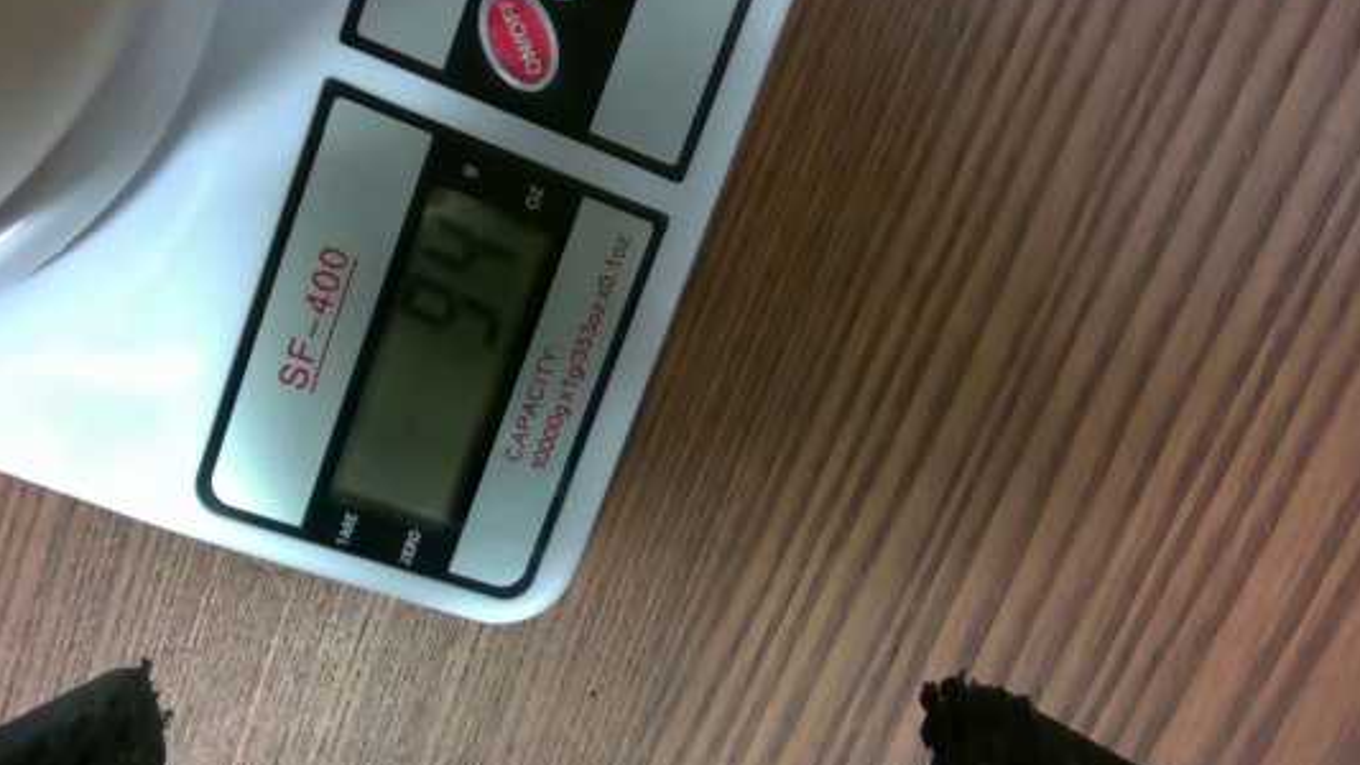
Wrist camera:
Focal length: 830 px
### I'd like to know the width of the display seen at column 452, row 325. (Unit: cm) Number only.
2.1

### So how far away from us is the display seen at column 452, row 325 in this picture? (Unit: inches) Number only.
5.1

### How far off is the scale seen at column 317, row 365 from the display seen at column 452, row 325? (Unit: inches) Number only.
0.9

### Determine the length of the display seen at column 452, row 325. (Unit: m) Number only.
0.050

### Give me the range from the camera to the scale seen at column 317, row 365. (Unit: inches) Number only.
5.0

